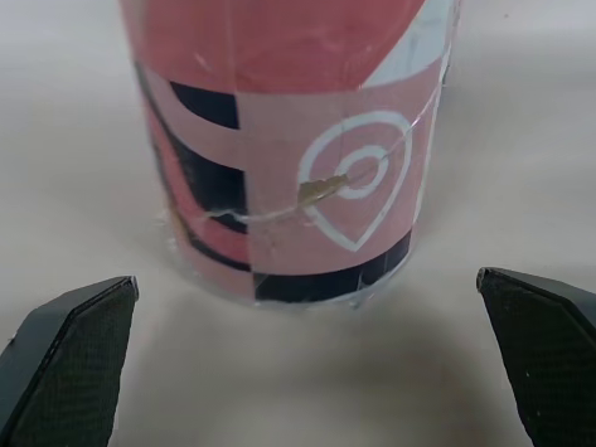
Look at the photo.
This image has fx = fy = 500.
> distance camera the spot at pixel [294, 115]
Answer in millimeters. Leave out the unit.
85
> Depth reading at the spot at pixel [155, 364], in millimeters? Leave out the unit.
106
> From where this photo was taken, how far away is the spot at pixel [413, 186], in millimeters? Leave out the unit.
108
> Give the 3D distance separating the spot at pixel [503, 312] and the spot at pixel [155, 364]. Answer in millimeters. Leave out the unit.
72
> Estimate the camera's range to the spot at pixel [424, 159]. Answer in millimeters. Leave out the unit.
107
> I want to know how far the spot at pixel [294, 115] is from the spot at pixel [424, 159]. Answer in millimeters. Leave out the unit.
35
